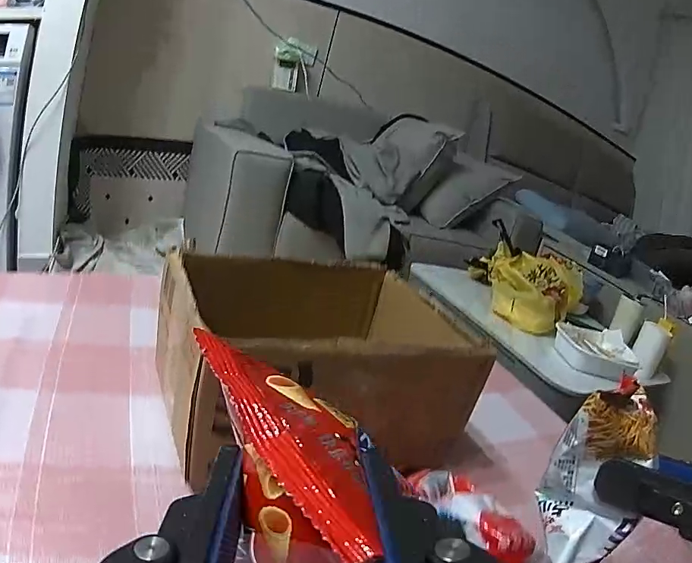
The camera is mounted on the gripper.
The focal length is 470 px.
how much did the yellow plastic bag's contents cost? Can't tell the cost from a photo.
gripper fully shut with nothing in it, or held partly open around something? It's held partly open around a red snack packet.
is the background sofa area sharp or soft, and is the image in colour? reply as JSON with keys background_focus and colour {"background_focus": "soft", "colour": true}
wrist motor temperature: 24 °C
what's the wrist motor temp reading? The wrist motor reads 24 °C.
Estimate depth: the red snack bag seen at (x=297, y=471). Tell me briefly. Approximately 10 centimetres.
